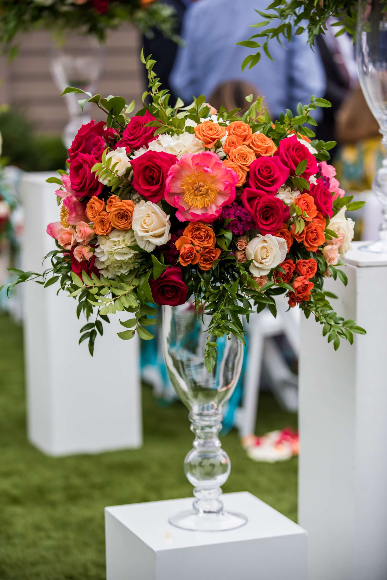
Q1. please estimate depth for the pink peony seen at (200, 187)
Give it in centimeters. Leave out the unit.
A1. 191.3

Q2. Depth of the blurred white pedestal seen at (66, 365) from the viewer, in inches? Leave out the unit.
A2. 144.1

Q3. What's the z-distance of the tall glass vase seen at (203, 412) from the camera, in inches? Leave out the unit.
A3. 83.6

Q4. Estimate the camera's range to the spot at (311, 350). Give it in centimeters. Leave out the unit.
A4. 232.0

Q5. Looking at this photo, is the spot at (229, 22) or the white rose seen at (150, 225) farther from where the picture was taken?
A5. spot at (229, 22)

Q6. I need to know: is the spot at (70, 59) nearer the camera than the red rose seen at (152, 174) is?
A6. no

